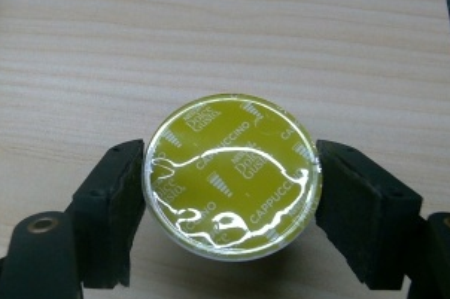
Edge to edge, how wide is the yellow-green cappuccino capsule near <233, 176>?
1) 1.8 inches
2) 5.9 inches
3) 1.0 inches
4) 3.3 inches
1) 1.8 inches
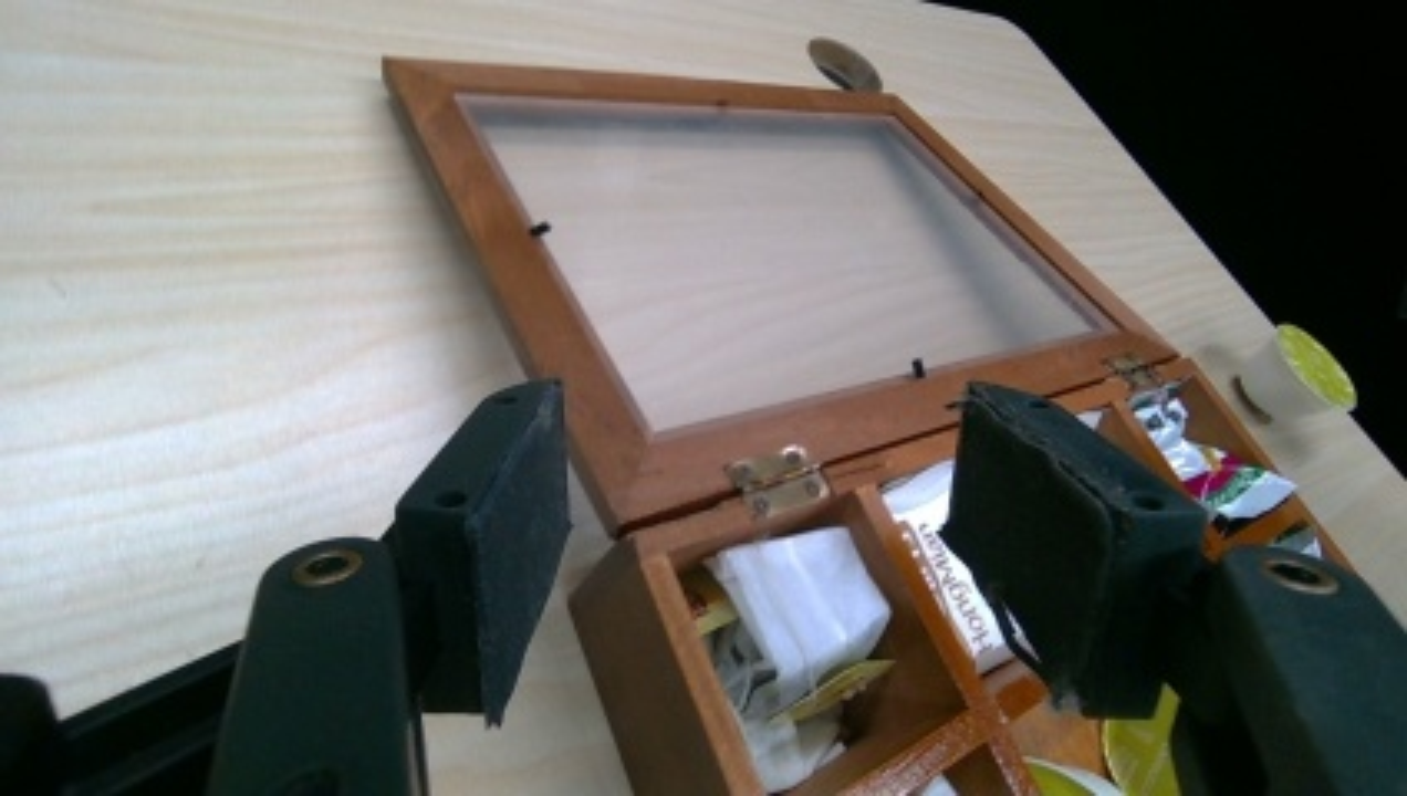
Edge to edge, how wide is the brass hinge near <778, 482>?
0.6 inches
